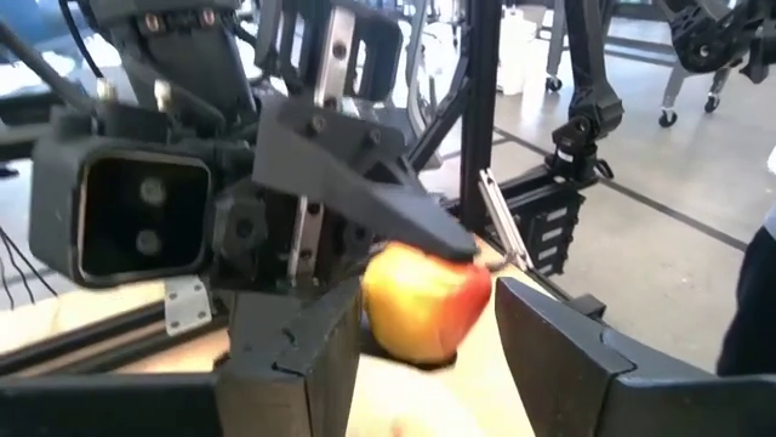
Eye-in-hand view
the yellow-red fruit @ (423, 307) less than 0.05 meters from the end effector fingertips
yes
